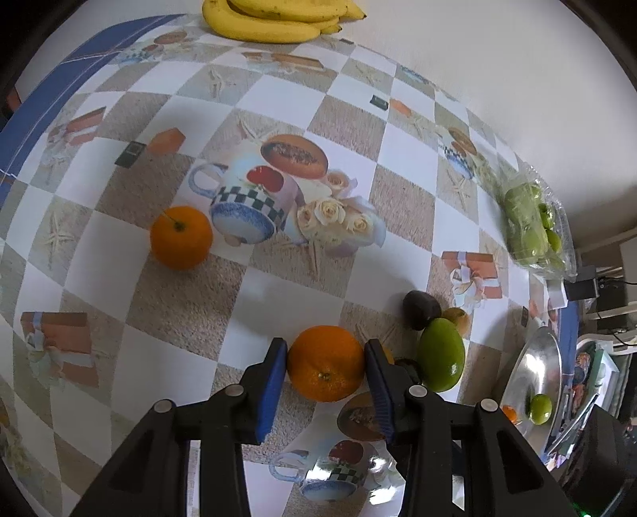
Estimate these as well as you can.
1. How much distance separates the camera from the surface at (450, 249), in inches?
8.0 inches
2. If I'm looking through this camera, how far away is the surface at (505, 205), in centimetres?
24.6 centimetres
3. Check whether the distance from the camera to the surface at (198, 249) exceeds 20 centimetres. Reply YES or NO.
NO
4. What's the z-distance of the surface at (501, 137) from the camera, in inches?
12.1 inches
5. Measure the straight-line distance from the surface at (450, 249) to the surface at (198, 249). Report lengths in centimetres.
20.3 centimetres
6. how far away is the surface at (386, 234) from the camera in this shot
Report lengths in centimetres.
18.2 centimetres
